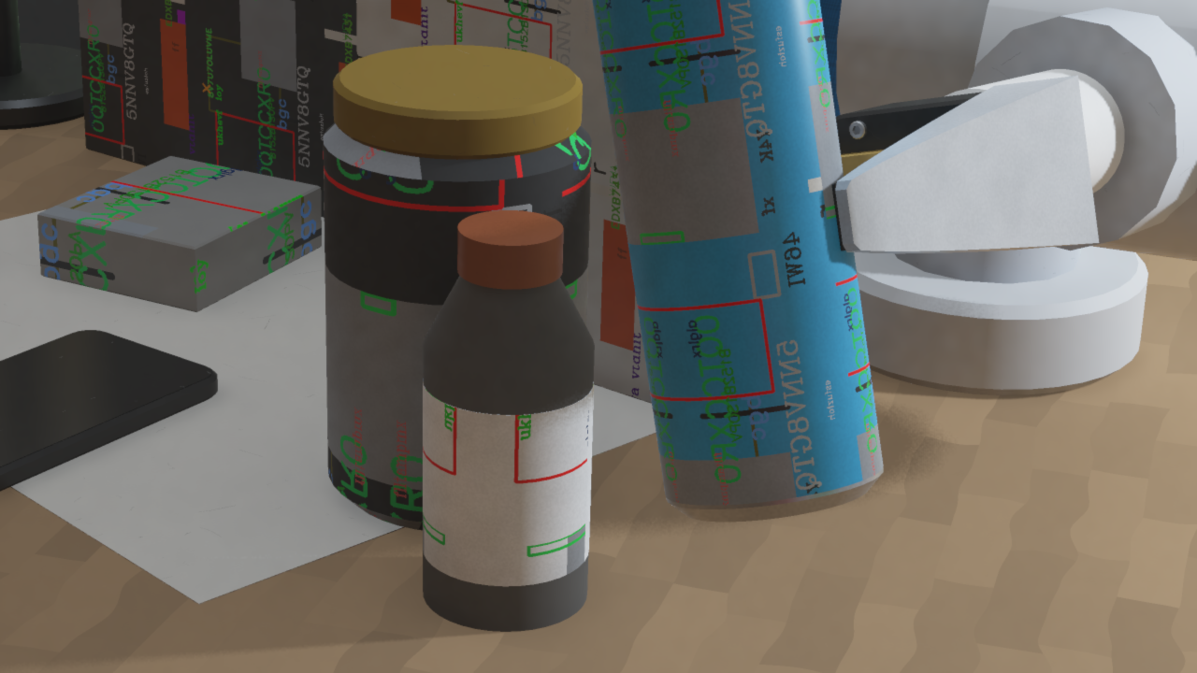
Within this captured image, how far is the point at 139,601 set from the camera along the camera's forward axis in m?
0.733

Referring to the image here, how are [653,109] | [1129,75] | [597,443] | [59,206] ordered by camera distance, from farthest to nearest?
[59,206] > [597,443] > [1129,75] > [653,109]

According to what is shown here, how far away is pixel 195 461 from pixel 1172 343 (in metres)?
0.376

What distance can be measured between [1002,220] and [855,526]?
0.649 ft

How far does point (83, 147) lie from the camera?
44.58 inches

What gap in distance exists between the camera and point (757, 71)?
0.563 metres

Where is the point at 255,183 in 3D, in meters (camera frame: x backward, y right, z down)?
(-1.007, -0.140, -0.062)

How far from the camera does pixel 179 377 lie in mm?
868

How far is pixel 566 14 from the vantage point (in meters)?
0.850

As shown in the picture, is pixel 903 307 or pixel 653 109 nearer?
pixel 653 109

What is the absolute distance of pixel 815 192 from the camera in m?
0.572

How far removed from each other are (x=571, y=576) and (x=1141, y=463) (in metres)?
0.227

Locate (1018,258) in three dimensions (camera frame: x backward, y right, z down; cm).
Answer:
(-89.8, 15.3, -2.8)

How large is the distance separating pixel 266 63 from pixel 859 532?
38.3cm

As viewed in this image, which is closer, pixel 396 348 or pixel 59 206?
pixel 396 348

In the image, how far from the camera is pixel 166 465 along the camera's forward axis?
2.691 feet

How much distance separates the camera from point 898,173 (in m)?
0.589
